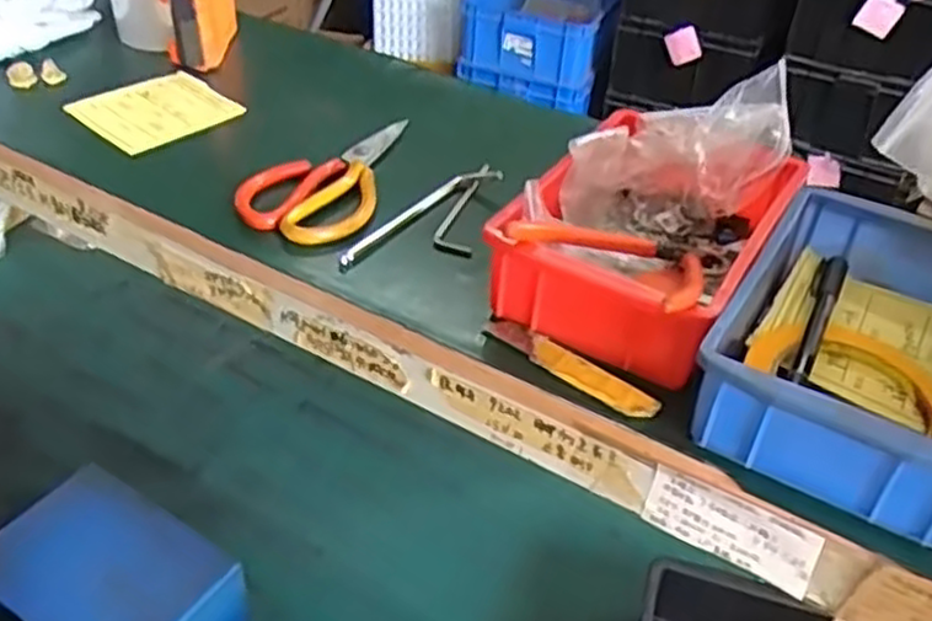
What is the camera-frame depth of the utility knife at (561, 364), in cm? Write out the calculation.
Edge pixels: (489, 322), (654, 415)
Actual size across the line of sight ≈ 10.2 cm
Size in pixels = √((654 - 489)² + (415 - 322)²) = 189 px
Focal length ≈ 860 px
Distance from the camera = focal length · actual size / size in pixels = 860 · 10.2 / 189 = 46.4 cm
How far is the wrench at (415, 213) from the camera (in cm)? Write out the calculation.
Edge pixels: (338, 266), (500, 170)
Actual size across the line of sight ≈ 12.4 cm
Size in pixels = √((500 - 338)² + (266 - 170)²) = 188 px
Distance from the camera = focal length · actual size / size in pixels = 860 · 12.4 / 188 = 56.7 cm
